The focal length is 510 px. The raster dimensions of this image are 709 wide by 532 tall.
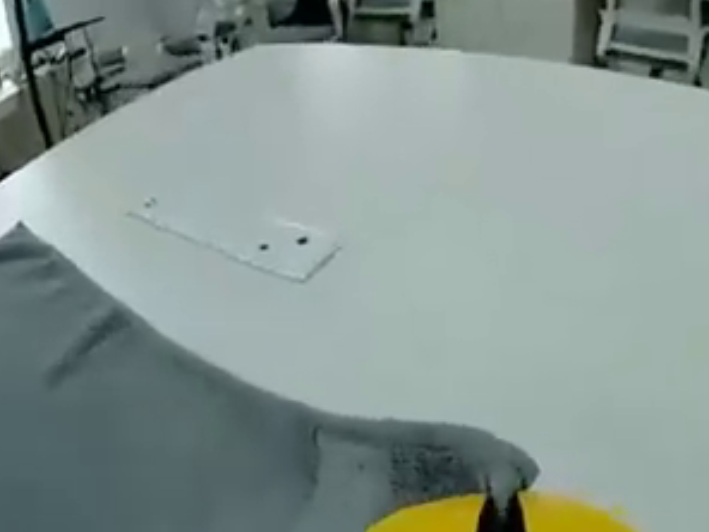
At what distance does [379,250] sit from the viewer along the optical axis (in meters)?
0.402

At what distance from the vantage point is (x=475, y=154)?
20.05 inches

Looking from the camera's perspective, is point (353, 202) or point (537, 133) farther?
point (537, 133)

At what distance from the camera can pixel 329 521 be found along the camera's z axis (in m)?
0.200

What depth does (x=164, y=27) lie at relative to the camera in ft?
10.553

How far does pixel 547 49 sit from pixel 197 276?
2.392 meters

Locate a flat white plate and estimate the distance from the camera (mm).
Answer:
(233, 238), 454 mm

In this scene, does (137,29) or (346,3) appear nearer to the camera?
(346,3)

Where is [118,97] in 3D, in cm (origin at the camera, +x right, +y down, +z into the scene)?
(-161.6, -107.2, 297.0)

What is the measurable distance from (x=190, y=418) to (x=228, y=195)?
0.955ft

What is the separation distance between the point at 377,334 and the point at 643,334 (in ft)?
0.568

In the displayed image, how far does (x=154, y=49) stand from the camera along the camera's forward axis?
9.933 feet

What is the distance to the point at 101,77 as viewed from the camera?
9.042 feet

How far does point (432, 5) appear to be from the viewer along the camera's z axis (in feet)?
8.510

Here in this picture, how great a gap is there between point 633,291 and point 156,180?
538 millimetres

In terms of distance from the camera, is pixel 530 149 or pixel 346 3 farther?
pixel 346 3

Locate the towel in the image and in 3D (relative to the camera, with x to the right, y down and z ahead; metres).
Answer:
[77, 478], at (-0.172, 0.119, 0.249)

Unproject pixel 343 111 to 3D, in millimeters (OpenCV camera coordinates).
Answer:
(-21, -208, 670)

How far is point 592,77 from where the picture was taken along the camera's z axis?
68.0 cm
